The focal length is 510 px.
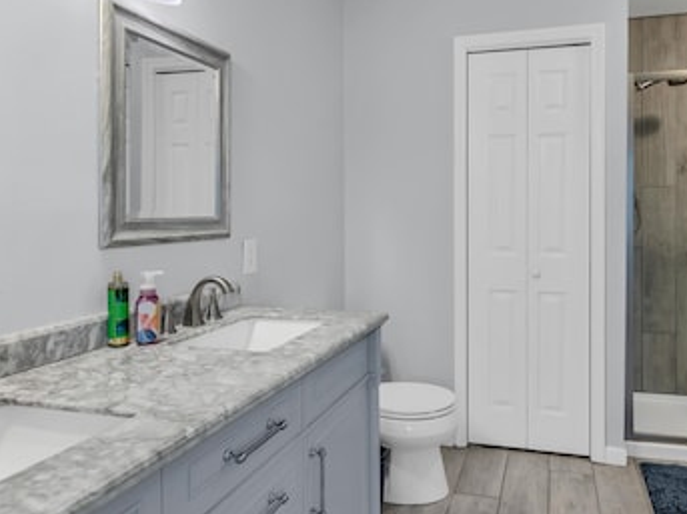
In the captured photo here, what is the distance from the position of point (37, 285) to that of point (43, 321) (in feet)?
0.28

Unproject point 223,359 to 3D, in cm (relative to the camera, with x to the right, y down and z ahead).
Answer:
(-26, 24, 133)

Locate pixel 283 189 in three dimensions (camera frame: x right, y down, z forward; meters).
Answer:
(-0.23, -0.31, 2.32)

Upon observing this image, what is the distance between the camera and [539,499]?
2.13 meters

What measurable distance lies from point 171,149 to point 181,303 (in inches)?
18.9

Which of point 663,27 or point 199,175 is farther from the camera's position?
point 663,27

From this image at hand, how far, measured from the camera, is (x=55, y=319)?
142cm

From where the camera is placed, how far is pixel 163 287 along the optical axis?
5.68 feet

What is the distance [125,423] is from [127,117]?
922 millimetres

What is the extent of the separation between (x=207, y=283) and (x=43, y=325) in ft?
1.46

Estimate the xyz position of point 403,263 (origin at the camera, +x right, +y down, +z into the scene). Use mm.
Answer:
(354, 25, 2782)

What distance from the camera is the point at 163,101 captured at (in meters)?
1.69

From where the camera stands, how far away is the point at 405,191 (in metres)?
2.74

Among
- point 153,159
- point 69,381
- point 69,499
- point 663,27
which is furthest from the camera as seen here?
point 663,27

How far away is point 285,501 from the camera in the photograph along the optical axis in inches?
49.4

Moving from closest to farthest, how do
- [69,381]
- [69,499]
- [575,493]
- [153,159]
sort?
[69,499] → [69,381] → [153,159] → [575,493]

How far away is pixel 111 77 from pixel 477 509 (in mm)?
2019

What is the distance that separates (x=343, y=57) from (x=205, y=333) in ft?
5.96

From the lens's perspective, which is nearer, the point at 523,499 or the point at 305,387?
the point at 305,387

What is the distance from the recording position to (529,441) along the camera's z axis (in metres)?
2.53

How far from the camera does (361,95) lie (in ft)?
9.21

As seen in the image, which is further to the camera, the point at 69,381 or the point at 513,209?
the point at 513,209

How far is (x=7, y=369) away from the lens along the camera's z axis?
1286 millimetres
